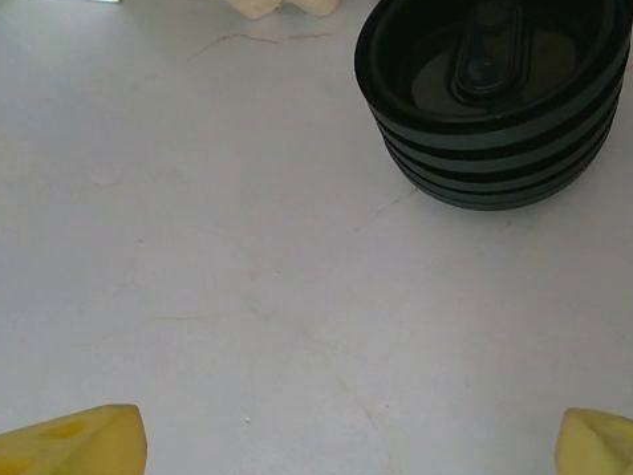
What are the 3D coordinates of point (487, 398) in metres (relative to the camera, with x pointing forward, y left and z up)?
(0.188, -0.063, -0.059)

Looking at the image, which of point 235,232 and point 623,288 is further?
point 235,232

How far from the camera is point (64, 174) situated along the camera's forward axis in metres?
0.314

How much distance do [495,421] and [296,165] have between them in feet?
0.477

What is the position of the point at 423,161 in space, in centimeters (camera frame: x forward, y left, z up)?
(18.0, -3.7, 2.6)

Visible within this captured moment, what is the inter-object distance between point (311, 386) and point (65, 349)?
13.4 centimetres

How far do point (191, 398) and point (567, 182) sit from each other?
0.178 metres

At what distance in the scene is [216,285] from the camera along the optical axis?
9.75 inches

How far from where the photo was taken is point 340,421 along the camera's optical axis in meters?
0.204

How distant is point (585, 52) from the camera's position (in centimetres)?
16.3

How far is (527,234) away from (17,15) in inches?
15.57

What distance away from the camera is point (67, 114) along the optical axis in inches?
13.16

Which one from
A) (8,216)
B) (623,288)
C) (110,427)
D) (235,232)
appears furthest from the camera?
(8,216)

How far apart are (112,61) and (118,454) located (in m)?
0.307

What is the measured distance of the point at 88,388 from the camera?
253mm

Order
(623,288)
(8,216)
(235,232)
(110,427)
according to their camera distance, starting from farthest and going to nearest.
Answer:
(8,216) > (235,232) > (623,288) > (110,427)

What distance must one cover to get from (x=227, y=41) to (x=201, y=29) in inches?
0.97

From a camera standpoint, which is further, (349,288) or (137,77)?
(137,77)

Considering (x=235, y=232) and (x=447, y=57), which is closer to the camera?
(x=447, y=57)

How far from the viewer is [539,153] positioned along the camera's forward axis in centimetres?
16.1

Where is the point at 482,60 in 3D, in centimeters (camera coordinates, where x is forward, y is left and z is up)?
(18.4, -5.9, 6.3)

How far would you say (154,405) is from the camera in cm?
23.6

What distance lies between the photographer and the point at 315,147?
0.257 metres
